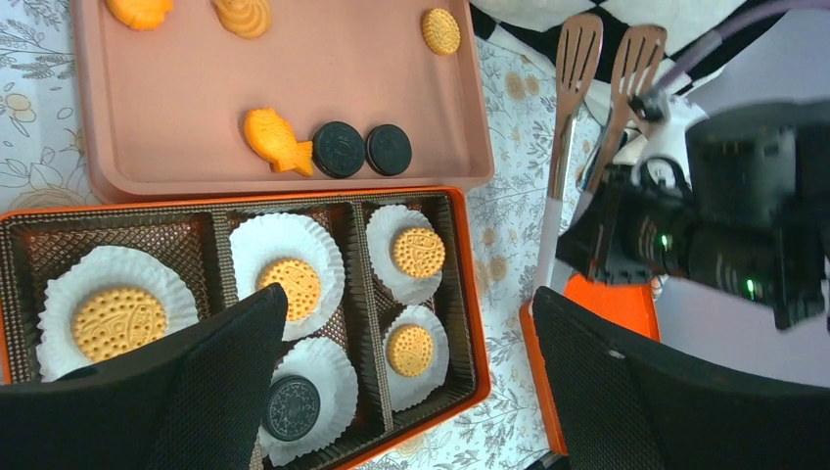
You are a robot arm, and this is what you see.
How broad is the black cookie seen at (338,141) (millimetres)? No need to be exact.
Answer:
Looks like 43 mm.
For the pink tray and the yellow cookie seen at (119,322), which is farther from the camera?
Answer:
The pink tray is farther.
